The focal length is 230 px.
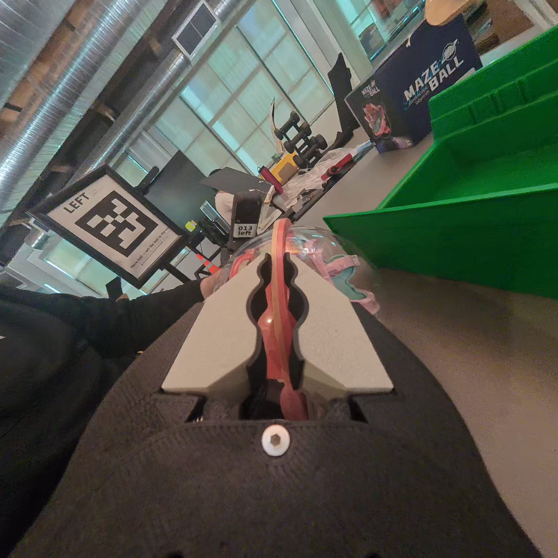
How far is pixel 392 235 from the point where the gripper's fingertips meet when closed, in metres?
0.123

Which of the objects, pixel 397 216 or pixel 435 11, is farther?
pixel 435 11

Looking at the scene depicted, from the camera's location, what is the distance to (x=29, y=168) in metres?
2.766

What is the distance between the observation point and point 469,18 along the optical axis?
153.46 inches

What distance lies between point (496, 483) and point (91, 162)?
5387mm

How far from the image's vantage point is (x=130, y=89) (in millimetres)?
3851

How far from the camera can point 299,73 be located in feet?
14.848

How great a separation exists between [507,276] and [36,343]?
504 mm

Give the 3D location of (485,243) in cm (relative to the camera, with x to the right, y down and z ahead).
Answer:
(13.3, -2.3, 15.0)

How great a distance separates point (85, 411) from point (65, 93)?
12.013 ft

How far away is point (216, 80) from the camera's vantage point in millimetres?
4389

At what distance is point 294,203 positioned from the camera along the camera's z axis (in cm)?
107.0

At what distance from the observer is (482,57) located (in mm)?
574

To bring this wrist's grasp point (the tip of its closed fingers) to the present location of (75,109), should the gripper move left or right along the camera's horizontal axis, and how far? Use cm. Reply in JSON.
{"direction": "left", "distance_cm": 231.2}

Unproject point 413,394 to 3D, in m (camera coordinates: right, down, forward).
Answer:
(0.036, 0.031, 0.062)

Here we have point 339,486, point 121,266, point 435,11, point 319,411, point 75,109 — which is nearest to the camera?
point 339,486

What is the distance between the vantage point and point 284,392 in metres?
0.134

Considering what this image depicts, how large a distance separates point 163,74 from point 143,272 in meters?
4.492

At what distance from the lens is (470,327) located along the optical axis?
0.183m

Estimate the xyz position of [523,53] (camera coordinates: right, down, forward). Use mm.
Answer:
(228, -210, 218)

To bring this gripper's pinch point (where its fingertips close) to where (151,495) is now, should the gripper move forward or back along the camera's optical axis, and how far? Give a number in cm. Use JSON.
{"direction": "back", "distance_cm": 11.1}

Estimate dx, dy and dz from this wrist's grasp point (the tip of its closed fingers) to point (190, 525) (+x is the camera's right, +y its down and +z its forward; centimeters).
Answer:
(-1.5, 5.6, -11.4)

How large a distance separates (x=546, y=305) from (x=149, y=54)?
5.488m

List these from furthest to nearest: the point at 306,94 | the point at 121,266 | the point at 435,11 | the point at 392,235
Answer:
the point at 306,94 → the point at 121,266 → the point at 435,11 → the point at 392,235

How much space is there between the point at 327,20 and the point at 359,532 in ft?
19.856

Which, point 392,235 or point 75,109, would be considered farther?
point 75,109

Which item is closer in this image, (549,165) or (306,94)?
(549,165)
